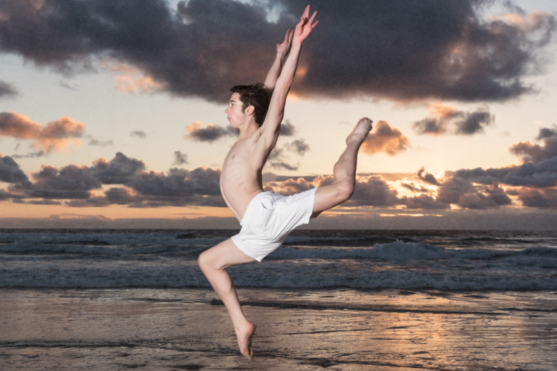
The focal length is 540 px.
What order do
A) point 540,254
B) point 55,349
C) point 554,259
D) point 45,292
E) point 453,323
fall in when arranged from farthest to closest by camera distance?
point 540,254, point 554,259, point 45,292, point 453,323, point 55,349

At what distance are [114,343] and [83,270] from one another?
11013 millimetres

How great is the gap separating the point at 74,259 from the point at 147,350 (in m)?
17.7

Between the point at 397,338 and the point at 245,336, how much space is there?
4.23 meters

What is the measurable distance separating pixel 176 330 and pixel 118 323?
129 cm

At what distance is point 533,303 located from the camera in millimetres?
11753

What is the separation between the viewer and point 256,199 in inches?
150

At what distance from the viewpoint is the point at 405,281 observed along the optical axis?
14.9 metres

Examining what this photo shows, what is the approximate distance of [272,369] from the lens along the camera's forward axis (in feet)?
19.5

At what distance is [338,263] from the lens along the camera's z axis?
69.8ft

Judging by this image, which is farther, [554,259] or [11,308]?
[554,259]

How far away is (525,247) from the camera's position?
3600 cm

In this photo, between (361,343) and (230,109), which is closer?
(230,109)

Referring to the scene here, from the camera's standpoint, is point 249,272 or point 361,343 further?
point 249,272

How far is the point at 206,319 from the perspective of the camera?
8920mm

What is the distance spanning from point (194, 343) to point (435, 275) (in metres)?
10.8

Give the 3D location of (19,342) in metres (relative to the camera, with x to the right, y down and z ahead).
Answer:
(-3.51, 2.13, 7.13)

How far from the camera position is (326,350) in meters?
6.82

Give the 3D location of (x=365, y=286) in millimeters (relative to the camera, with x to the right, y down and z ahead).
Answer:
(2343, 2730, 14415)

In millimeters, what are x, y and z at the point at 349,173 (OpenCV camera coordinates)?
(487, -84, 3694)

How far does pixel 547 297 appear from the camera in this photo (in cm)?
1282

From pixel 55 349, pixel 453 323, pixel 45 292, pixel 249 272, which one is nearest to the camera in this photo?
pixel 55 349

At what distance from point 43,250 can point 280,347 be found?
24211 mm
